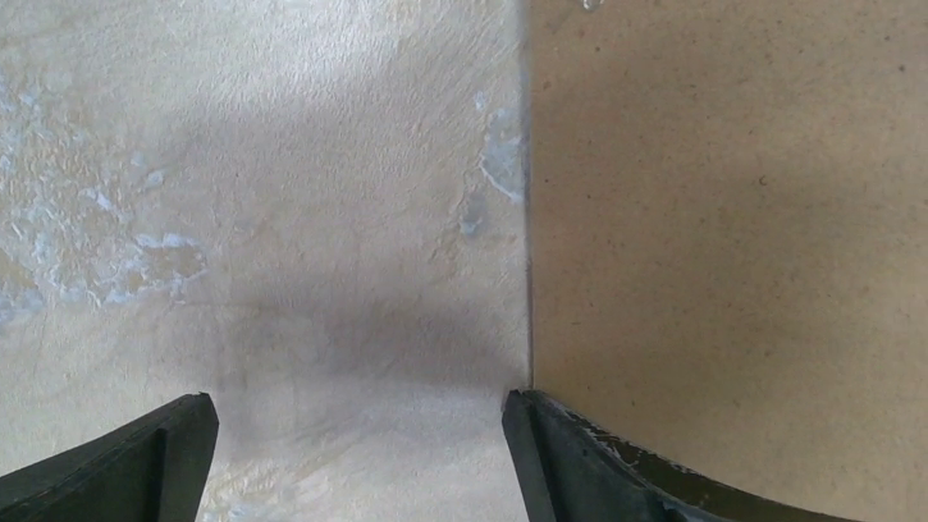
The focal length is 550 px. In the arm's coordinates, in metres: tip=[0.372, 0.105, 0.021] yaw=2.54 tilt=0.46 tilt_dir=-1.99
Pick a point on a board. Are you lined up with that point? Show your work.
Board: at (739, 230)
Spot straight below the gripper: (368, 390)
Gap right in the picture: about 0.089 m
Gap up in the picture: about 0.049 m
Picture right, in the arm's axes = (cos(yaw), sin(yaw)) = (cos(2.54), sin(2.54)) = (-0.824, 0.566)
Picture up, in the arm's axes = (-sin(yaw), cos(yaw)) = (-0.566, -0.824)
Move = gap right * picture right + gap up * picture up = 0.089 * (-0.824, 0.566) + 0.049 * (-0.566, -0.824) = (-0.101, 0.010) m
New position = tip + move = (0.372, 0.105) + (-0.101, 0.010) = (0.271, 0.115) m
Length of the move = sqrt((-0.101)^2 + 0.010^2) = 0.101 m
Lined up (within 0.02 m)? 0.101 >= 0.02, so no
